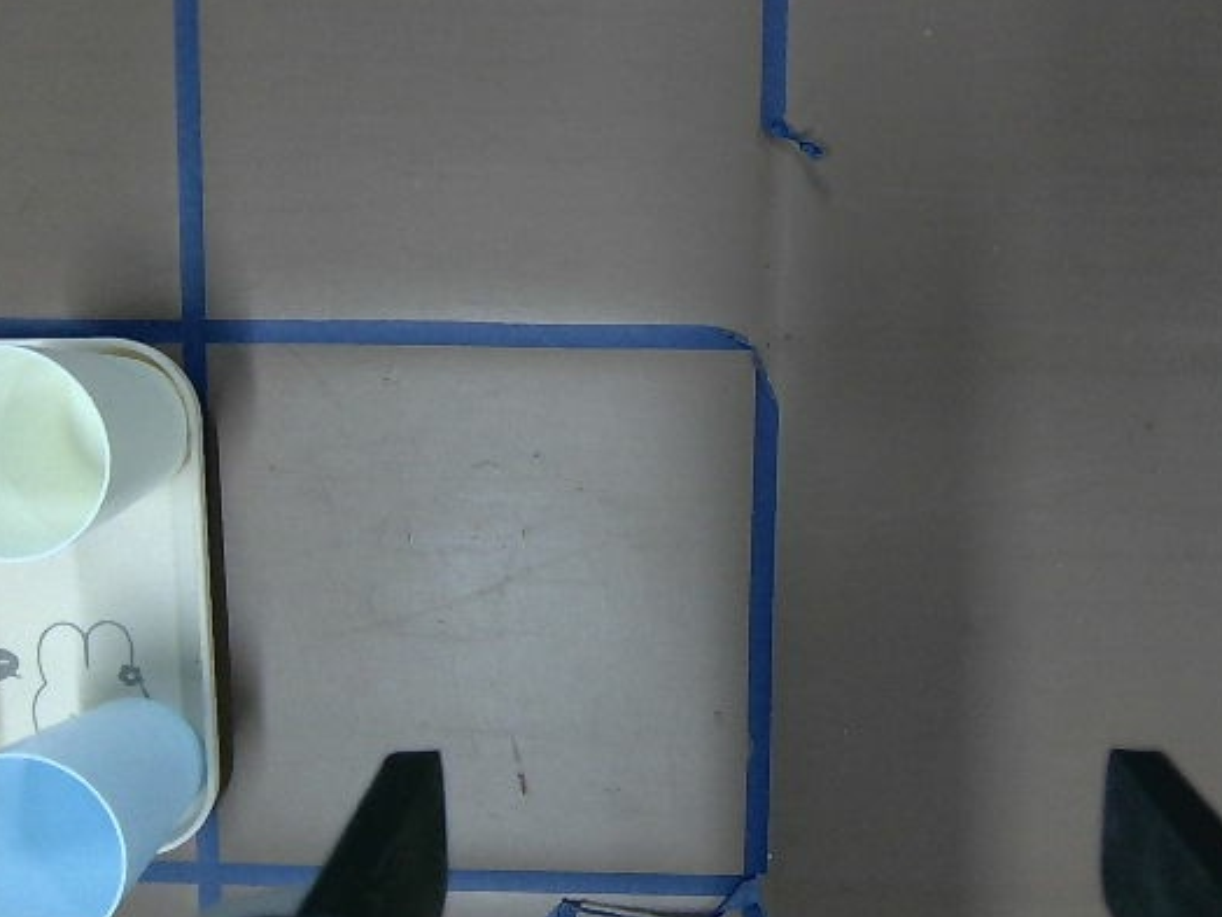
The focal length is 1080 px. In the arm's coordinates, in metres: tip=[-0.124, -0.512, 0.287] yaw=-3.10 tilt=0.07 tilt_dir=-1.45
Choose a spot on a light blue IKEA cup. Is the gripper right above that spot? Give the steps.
Light blue IKEA cup: pixel (59, 817)
Where the gripper would land: (741, 491)
Error right in the picture: about -0.283 m
Error up in the picture: about -0.125 m
Picture right, in the arm's axes = (cos(yaw), sin(yaw)) = (cos(-3.10), sin(-3.10)) = (-0.999, -0.042)
Picture up, in the arm's axes = (-sin(yaw), cos(yaw)) = (0.042, -0.999)
Move = error right * picture right + error up * picture up = -0.283 * (-0.999, -0.042) + (-0.125) * (0.042, -0.999) = (0.277, 0.137) m
Target = tip + move = (-0.124, -0.512) + (0.277, 0.137) = (0.153, -0.375) m
Distance to move = sqrt(0.277^2 + 0.137^2) = 0.309 m
Lined up (within 0.02 m)? 0.309 >= 0.02, so no
